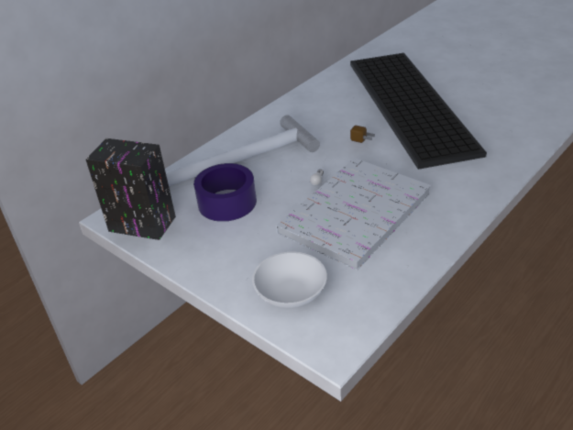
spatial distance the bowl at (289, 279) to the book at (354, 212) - 0.170 metres
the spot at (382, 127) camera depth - 1.273 metres
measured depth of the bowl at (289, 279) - 0.957 metres
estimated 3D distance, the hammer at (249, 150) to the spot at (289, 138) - 0.082 metres
